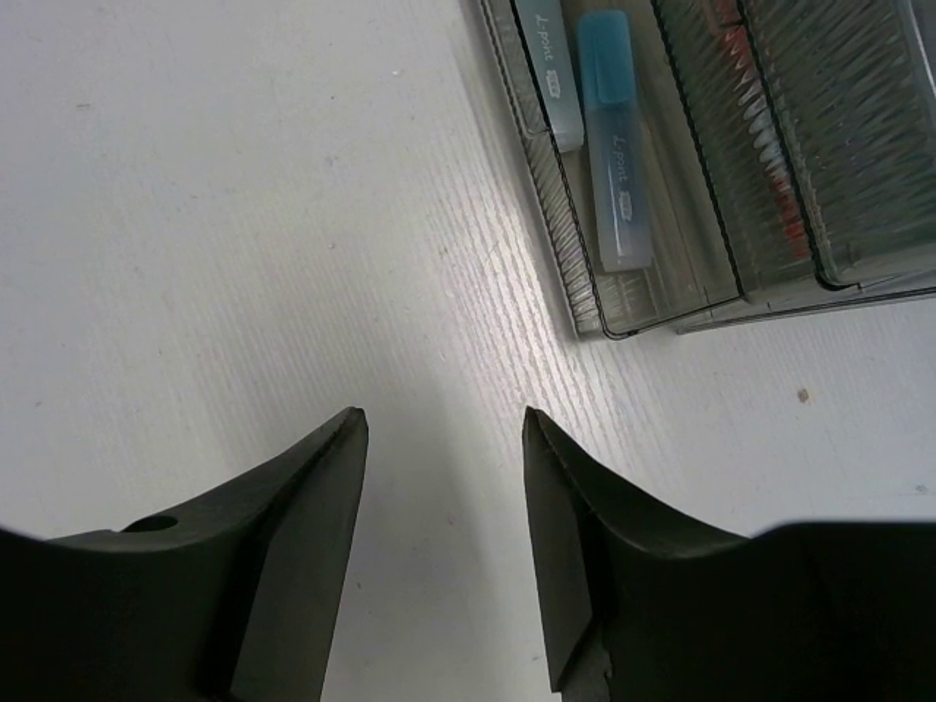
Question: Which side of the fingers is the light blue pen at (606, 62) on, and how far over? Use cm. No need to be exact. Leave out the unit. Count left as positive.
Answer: -7

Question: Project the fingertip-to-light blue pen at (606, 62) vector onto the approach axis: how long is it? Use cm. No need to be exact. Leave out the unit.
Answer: 18

